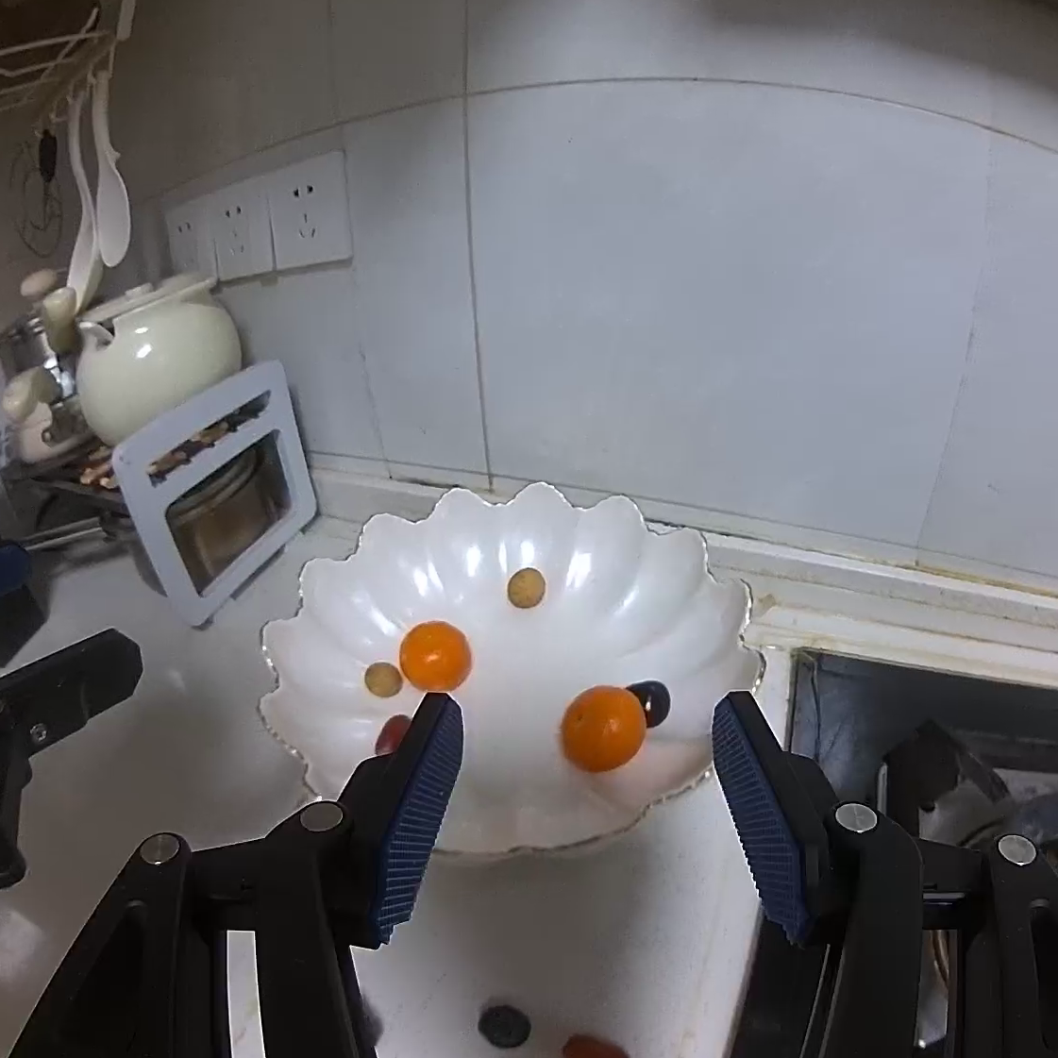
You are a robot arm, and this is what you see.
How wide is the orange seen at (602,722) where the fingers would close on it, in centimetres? 4.5
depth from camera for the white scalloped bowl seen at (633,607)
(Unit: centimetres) 39.9
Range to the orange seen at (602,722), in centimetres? 28.7
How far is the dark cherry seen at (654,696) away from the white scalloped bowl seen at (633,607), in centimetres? 9.0
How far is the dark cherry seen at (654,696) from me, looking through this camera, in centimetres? 32.0
